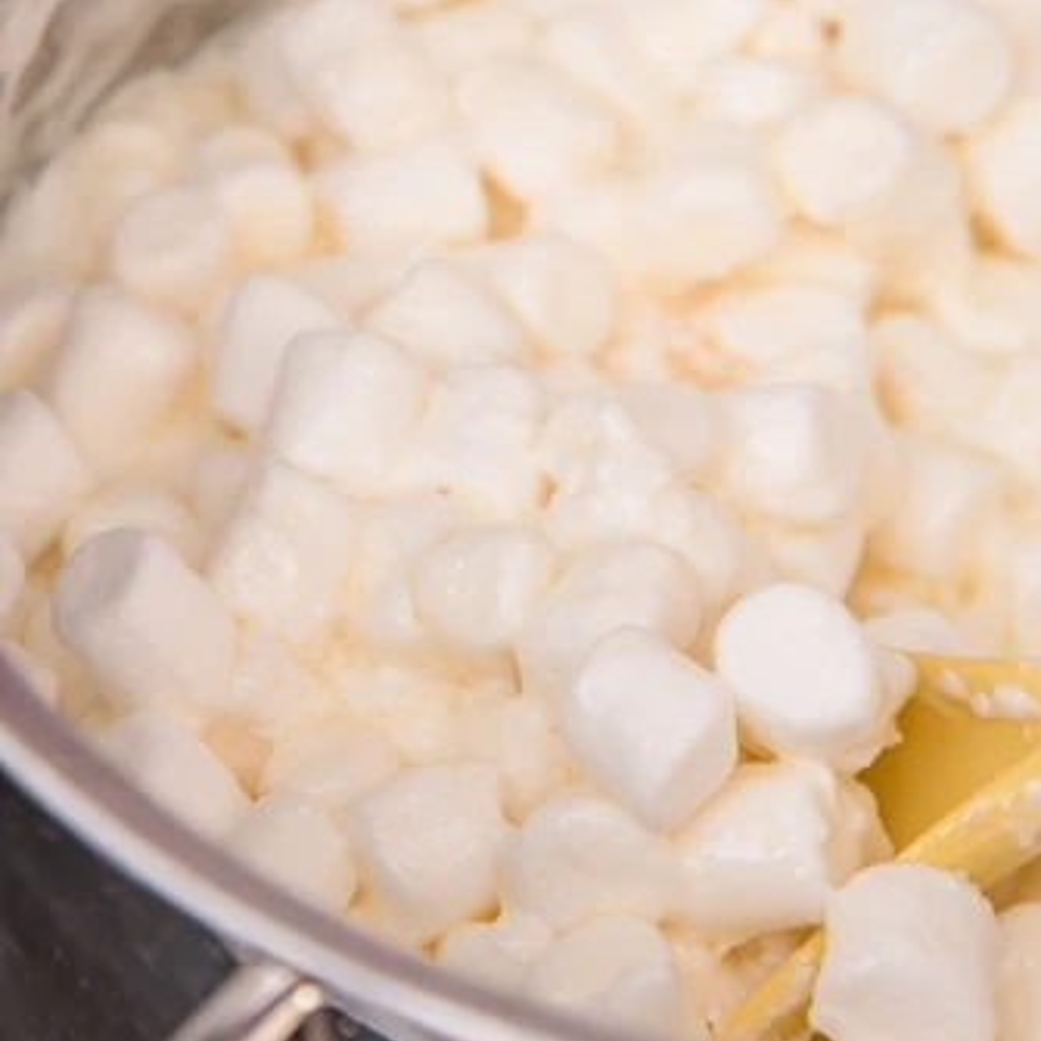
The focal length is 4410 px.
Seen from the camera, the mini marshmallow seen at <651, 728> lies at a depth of 31cm.
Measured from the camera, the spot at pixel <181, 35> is 37cm away.
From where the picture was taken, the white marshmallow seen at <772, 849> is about 31cm away.
